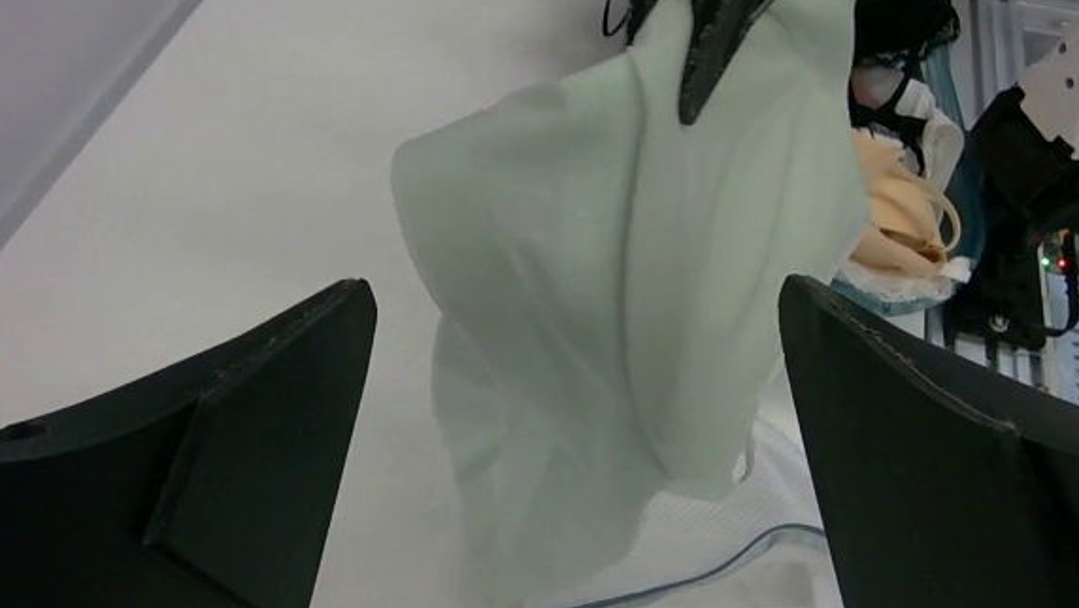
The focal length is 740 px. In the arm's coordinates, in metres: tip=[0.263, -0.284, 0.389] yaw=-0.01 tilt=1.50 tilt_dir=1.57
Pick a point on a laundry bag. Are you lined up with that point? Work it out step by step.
Laundry bag: at (710, 601)
Going straight down, the gripper lands at: (572, 298)
Offset right in the picture ≈ 0.068 m
Offset up in the picture ≈ -0.008 m
Picture right, in the arm's axes = (cos(yaw), sin(yaw)) = (cos(-0.01), sin(-0.01)) = (1.000, -0.010)
Picture up, in the arm's axes = (-sin(yaw), cos(yaw)) = (0.010, 1.000)
Move = offset right × picture right + offset up × picture up = 0.068 × (1.000, -0.010) + (-0.008) × (0.010, 1.000) = (0.068, -0.009) m
Goal = tip + move = (0.263, -0.284) + (0.068, -0.009) = (0.331, -0.293) m
Length of the move = √(0.068² + (-0.009)²) = 0.069 m
Lined up (within 0.02 m)? 0.069 ≥ 0.02, so no
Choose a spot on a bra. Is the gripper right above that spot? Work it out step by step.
Bra: at (634, 299)
Going straight down, the gripper lands at: (572, 298)
Offset right in the picture ≈ 0.012 m
Offset up in the picture ≈ -0.003 m
Picture right, in the arm's axes = (cos(yaw), sin(yaw)) = (cos(-0.01), sin(-0.01)) = (1.000, -0.010)
Picture up, in the arm's axes = (-sin(yaw), cos(yaw)) = (0.010, 1.000)
Move = offset right × picture right + offset up × picture up = 0.012 × (1.000, -0.010) + (-0.003) × (0.010, 1.000) = (0.012, -0.003) m
Goal = tip + move = (0.263, -0.284) + (0.012, -0.003) = (0.275, -0.287) m
Length of the move = √(0.012² + (-0.003)²) = 0.012 m
Lined up (within 0.02 m)? 0.012 < 0.02, so yes
